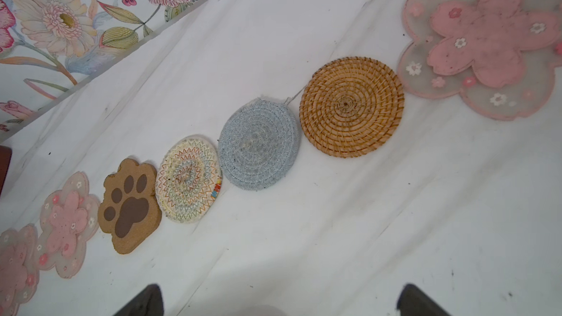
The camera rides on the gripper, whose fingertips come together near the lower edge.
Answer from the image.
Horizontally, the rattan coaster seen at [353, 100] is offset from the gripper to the right.
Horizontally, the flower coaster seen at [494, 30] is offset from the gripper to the right.
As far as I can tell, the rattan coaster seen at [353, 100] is 25.7 centimeters from the camera.
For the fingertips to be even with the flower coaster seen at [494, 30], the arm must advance 18.7 centimeters.
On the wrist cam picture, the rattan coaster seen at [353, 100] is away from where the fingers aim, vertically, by 2.6 centimeters up.
